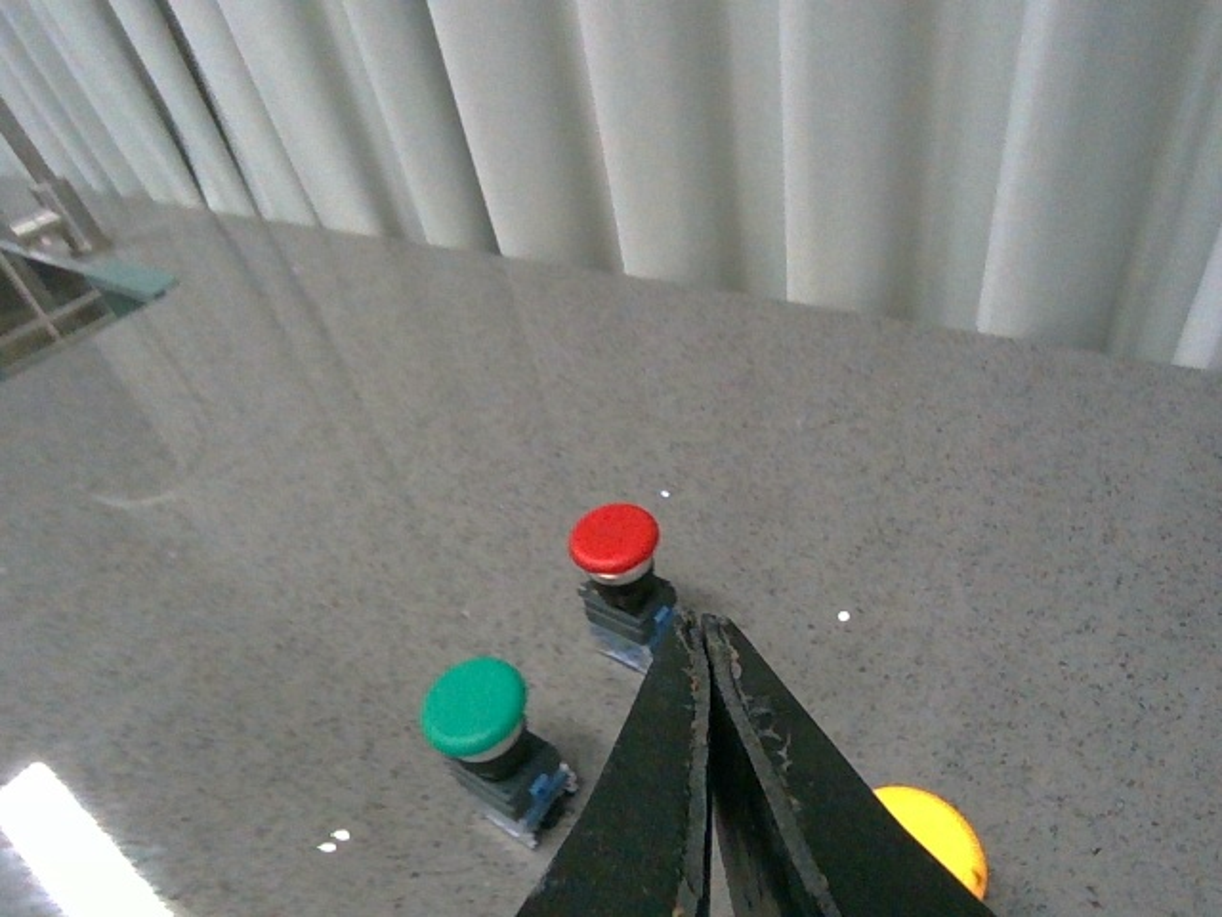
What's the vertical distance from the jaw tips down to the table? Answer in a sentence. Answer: The fingertips are 21.8 cm off the table.
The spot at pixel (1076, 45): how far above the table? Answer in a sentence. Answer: Relative to the table, the height of the spot at pixel (1076, 45) is 17.4 cm.
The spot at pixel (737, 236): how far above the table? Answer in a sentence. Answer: The spot at pixel (737, 236) is 2.2 cm above the table.
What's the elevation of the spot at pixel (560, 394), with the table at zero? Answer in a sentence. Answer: Relative to the table, the height of the spot at pixel (560, 394) is 0.0 cm.
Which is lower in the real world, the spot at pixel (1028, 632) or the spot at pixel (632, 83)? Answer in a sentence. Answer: The one that's lower is the spot at pixel (1028, 632).
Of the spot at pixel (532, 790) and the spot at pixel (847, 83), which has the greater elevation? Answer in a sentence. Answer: Of the spot at pixel (532, 790) and the spot at pixel (847, 83), the spot at pixel (847, 83) is higher.
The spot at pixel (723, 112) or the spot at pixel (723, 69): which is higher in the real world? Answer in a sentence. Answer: Of the spot at pixel (723, 112) and the spot at pixel (723, 69), the spot at pixel (723, 69) is higher.
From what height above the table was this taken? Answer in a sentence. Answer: The camera is 30.0 cm above the table.
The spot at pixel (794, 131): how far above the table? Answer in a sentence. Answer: Relative to the table, the height of the spot at pixel (794, 131) is 12.7 cm.
